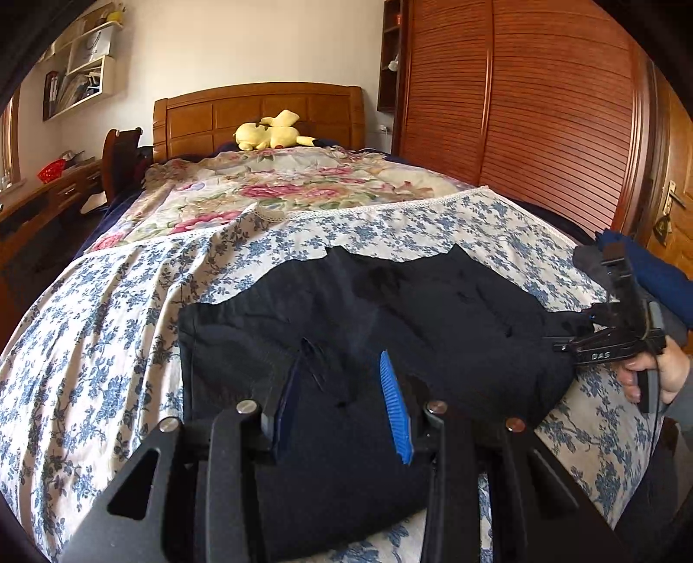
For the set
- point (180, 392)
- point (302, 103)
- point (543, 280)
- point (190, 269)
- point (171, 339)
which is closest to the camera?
point (180, 392)

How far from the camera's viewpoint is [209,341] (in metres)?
0.256

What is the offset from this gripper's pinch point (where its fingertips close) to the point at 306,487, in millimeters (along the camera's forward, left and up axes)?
(23, 27, -111)

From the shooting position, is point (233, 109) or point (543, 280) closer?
point (543, 280)

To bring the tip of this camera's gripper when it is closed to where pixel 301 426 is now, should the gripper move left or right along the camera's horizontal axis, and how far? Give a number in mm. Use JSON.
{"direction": "left", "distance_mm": 35}

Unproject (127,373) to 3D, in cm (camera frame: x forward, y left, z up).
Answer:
(22.3, 25.5, -10.1)

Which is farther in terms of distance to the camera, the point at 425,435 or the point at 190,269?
the point at 190,269

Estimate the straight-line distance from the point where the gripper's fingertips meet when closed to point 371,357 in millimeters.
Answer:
135

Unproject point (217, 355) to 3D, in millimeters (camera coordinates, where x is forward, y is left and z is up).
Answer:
(242, 128, -68)

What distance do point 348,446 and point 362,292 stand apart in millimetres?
197

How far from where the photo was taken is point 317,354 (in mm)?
257

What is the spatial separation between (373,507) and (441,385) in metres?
0.131

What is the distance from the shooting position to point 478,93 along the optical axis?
860 millimetres

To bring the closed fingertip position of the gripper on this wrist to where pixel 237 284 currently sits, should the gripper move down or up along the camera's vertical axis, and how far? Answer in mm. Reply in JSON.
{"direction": "up", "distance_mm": 41}

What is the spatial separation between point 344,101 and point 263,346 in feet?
6.240

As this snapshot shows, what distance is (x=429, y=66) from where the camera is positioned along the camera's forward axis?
1069 mm

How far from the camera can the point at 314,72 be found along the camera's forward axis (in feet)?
4.628

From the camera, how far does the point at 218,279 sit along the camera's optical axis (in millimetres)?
403

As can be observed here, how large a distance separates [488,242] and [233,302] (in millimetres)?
549

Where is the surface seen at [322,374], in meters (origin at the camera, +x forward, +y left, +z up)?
(0.240, 0.021, -0.081)

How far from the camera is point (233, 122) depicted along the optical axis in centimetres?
134.2

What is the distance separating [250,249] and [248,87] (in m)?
1.529

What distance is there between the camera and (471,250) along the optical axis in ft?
1.722

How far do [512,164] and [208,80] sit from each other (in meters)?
1.820

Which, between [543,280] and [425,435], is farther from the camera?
[543,280]

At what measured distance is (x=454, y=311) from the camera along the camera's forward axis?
0.323m

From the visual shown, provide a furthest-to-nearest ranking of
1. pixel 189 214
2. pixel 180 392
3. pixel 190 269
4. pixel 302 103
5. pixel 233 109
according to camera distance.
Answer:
pixel 302 103
pixel 233 109
pixel 189 214
pixel 190 269
pixel 180 392
